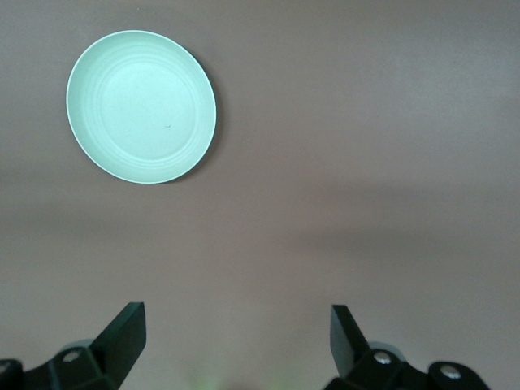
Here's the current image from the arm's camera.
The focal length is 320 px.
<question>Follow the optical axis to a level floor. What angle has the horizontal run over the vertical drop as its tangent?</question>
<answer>~15 degrees.</answer>
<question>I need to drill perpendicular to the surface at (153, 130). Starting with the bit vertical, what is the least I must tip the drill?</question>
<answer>~1 degree.</answer>
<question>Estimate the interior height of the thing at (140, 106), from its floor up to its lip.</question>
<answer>~24 millimetres.</answer>
